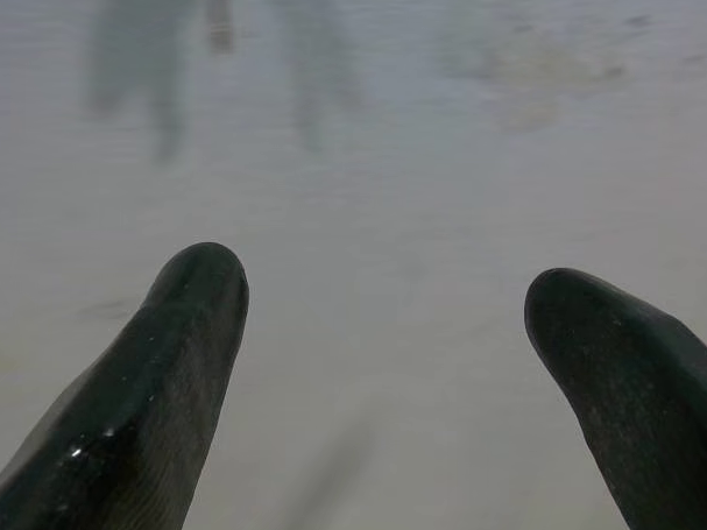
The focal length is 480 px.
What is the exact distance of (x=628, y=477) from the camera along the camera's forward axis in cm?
7.2

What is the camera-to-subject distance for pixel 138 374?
6.2cm

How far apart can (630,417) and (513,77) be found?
0.848ft

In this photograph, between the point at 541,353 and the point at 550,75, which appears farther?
the point at 550,75

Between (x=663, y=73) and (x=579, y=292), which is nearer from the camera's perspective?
(x=579, y=292)

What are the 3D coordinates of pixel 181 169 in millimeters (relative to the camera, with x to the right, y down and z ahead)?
(-94, -52, 259)

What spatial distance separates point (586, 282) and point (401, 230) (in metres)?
0.231

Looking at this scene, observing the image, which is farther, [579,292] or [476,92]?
[476,92]

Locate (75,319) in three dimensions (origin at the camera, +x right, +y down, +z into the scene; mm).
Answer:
(-168, 33, 288)

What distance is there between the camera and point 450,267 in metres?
0.348

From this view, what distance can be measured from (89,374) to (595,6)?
32.2 centimetres

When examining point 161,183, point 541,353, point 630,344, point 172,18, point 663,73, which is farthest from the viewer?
point 663,73

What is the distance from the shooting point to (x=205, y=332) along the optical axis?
3.01 inches

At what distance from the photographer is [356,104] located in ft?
0.875

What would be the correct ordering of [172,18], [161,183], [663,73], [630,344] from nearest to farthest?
1. [630,344]
2. [172,18]
3. [161,183]
4. [663,73]

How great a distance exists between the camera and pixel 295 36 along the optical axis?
239 millimetres

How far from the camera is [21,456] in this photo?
0.056m

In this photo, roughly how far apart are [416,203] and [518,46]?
0.363 feet

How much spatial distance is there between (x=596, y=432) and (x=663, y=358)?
2.1 centimetres

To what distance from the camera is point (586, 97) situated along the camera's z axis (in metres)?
0.303

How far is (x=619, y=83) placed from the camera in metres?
0.305

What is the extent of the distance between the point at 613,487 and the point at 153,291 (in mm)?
84

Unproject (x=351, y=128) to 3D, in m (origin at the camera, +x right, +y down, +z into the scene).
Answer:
(-0.001, -0.078, 0.273)
